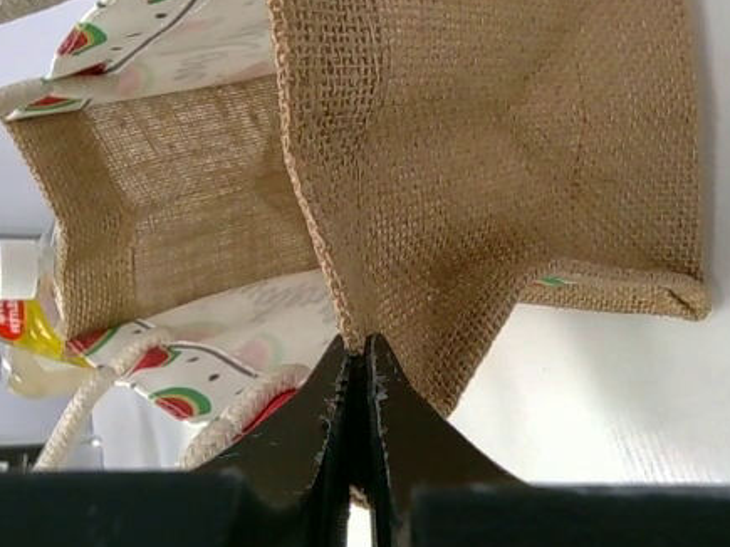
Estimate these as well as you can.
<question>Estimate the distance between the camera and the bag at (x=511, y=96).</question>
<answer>About 189 mm.</answer>
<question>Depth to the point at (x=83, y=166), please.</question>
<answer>The depth is 251 mm.</answer>
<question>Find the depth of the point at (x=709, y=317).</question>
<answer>Roughly 216 mm from the viewpoint.</answer>
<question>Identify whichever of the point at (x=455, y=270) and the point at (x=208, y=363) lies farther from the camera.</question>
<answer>The point at (x=208, y=363), I'd say.</answer>
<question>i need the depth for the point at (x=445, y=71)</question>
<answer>I'd say 160 mm.</answer>
